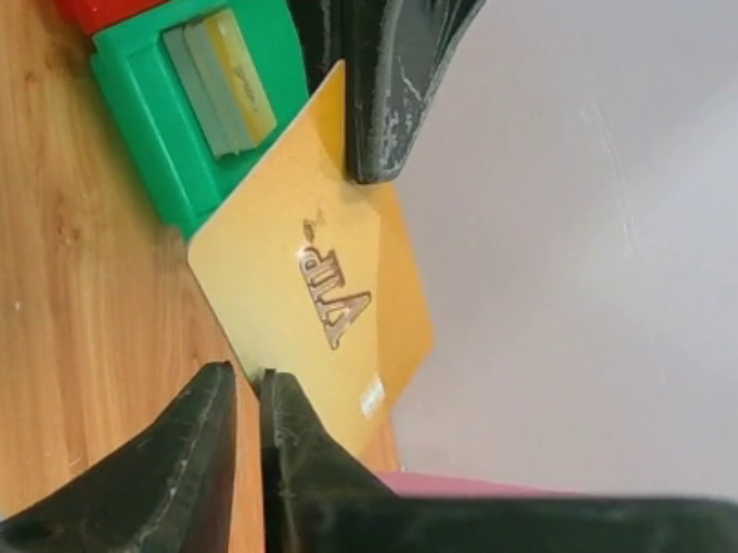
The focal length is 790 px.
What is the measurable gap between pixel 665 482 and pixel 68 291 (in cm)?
51.3

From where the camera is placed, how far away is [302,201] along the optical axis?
0.145 meters

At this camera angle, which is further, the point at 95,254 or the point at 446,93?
the point at 446,93

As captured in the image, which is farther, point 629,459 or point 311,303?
point 629,459

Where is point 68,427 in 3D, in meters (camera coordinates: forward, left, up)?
(0.330, 0.132, -0.067)

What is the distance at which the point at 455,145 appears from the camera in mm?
758

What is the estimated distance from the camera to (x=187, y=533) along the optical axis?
0.284 feet

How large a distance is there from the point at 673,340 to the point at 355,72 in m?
0.588

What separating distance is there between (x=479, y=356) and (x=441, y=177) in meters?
0.172

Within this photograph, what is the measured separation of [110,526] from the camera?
0.072 metres

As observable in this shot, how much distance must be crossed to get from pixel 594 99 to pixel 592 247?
0.433 feet

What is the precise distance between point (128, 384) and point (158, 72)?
0.516 feet

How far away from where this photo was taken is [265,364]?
0.472 feet

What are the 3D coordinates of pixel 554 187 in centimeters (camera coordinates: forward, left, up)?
(72.2, -16.2, 7.9)

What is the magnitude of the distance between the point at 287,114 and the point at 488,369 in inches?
12.17

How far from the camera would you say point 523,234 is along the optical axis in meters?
0.726

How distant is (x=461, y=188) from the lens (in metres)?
0.751

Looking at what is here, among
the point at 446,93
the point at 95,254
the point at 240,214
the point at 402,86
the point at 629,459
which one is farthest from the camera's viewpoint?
the point at 446,93

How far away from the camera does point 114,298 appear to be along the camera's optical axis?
0.384 meters

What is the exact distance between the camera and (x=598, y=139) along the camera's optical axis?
714mm

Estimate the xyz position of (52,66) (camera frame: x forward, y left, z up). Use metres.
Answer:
(0.380, 0.159, 0.106)

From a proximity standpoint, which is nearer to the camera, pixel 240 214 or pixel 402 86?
pixel 240 214

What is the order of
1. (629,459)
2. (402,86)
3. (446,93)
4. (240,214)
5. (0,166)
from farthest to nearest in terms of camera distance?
(446,93) > (629,459) > (0,166) > (402,86) > (240,214)
